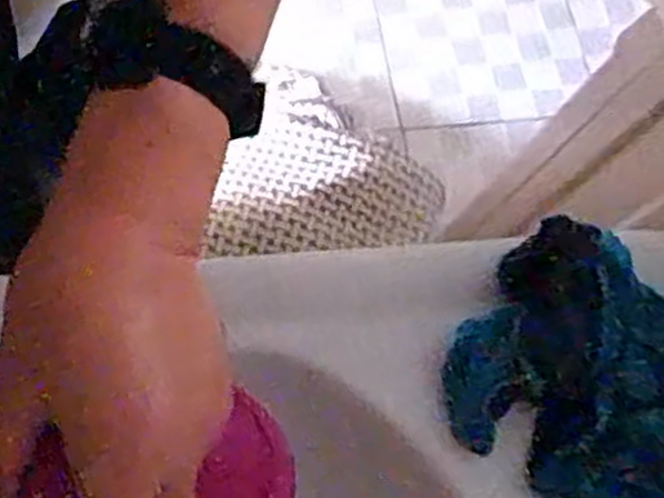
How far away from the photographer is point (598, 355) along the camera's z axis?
19.87 inches

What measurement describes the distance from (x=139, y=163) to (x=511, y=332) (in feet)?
0.85

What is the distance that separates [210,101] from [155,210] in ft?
0.15

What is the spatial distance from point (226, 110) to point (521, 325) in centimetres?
23.8

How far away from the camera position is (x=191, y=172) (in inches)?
13.10

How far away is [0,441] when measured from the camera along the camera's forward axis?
12.88 inches

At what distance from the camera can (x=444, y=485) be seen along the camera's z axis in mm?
506

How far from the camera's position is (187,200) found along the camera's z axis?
0.33 meters

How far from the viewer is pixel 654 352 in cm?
49.7

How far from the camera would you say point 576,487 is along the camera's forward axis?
507 millimetres

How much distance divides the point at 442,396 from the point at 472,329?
0.04 metres

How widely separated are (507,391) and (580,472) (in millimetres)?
49

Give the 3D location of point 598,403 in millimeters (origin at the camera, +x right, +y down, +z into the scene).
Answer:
(123, 73, 506)

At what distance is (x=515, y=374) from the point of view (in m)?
0.52

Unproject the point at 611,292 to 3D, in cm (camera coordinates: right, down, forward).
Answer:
(13.0, 1.9, 50.2)

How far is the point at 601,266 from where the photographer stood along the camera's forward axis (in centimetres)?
50.3

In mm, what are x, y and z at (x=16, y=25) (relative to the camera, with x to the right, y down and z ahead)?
(-144, -103, 396)

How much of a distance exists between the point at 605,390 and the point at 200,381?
245mm
